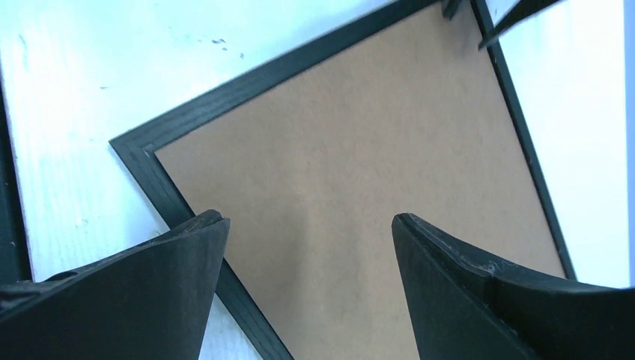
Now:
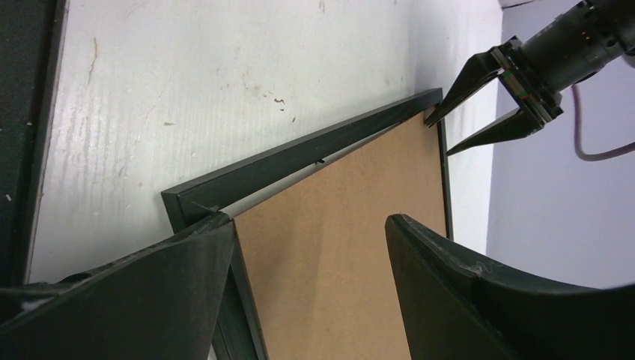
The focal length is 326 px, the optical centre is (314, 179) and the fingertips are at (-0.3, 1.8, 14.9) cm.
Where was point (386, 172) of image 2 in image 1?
[373, 84]
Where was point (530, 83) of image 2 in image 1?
out of view
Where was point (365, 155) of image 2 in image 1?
[329, 71]
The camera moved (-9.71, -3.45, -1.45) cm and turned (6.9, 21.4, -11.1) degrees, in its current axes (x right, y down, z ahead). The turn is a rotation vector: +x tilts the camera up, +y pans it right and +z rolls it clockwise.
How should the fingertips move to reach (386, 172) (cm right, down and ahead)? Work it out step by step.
In image 1: (373, 84)
Lens distortion: small
With the camera's turn undone = (373, 84) rotated by (-6.9, -21.4, 11.1) degrees = (264, 127)
Disparity in x = 264 − 386 = -122 px
Pixels from centre = 264 − 314 = -50 px
Depth = (focal length × move right − pixels from centre × move ahead) ÷ disparity = (326 × (-9.71) − (-50) × (-1.45)) ÷ (-122) = (-3165.46 − 72.5) ÷ (-122) = -3237.96 ÷ (-122) = 26.5 cm
Right of the camera = (x − centre x) × depth ÷ focal length = (386 − 314) × 26.5 ÷ 326 = 5.9 cm
Down from the camera = (y − centre y) × depth ÷ focal length = (172 − 179) × 26.5 ÷ 326 = -0.6 cm
Offset = (right, down, depth) − fingertips = (5.9, -0.6, 26.5) − (-0.3, 1.8, 14.9) = (6.2, -2.4, 11.6) cm
If I closed now, would that point be between the fingertips? no
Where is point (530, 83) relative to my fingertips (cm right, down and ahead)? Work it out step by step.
In image 1: out of view, so can't triangulate
Estimated depth ≈ 27.9 cm
Right of the camera ≈ 18.7 cm
Down from the camera ≈ -8.3 cm
Offset = (right, down, depth) − fingertips = (18.7, -8.3, 27.9) − (-0.3, 1.8, 14.9) = (19.0, -10.1, 13.0) cm
If I closed now, would that point be between the fingertips? no
